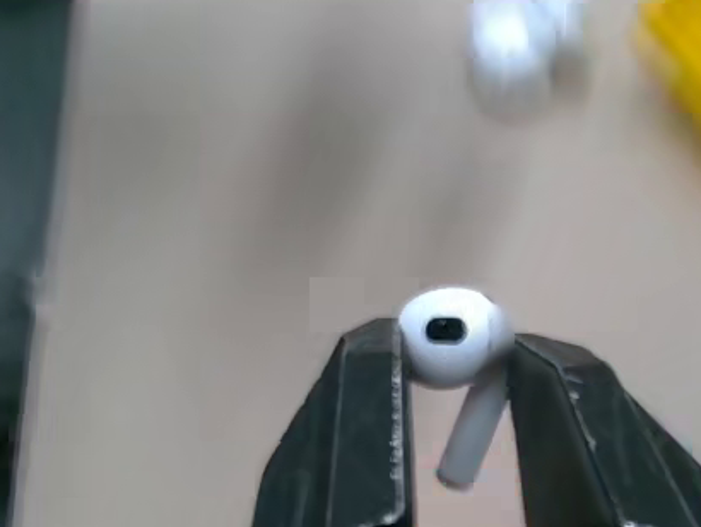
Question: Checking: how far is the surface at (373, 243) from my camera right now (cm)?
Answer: 25.4 centimetres.

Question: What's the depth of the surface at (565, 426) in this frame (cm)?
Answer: 6.9 centimetres.

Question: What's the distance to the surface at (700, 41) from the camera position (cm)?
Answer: 25.0 centimetres.

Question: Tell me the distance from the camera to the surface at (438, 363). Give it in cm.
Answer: 9.4 centimetres.

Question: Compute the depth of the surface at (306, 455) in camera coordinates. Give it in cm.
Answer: 6.5 centimetres.

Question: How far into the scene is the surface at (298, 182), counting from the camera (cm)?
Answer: 27.6 centimetres.

